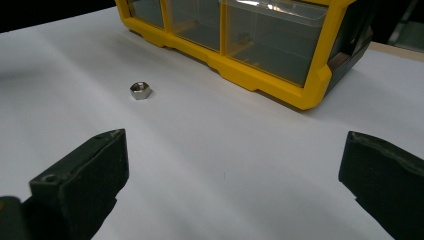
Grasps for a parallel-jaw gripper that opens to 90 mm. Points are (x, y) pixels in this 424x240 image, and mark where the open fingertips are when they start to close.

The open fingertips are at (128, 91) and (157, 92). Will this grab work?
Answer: Yes

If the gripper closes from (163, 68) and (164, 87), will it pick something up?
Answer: No

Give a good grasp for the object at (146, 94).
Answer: [[120, 90], [166, 94]]

